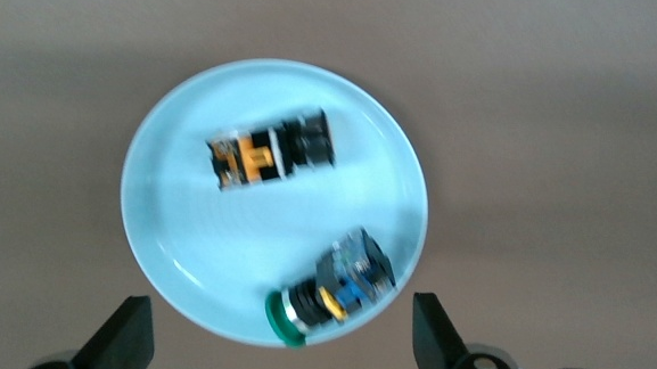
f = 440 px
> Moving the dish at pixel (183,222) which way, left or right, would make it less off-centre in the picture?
Right.
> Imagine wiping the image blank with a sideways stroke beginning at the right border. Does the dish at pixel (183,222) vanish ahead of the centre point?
No.
